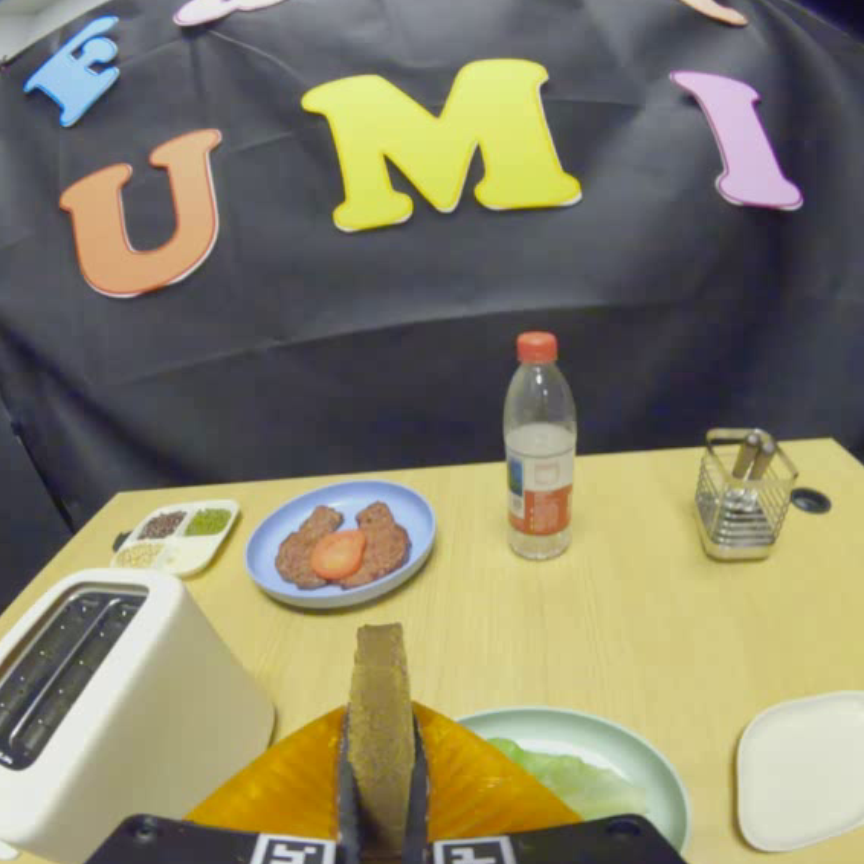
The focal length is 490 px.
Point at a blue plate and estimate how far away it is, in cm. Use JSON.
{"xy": [347, 495], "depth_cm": 62.1}
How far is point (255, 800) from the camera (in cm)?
8.2
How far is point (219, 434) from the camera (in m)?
0.81
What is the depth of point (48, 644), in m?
0.23
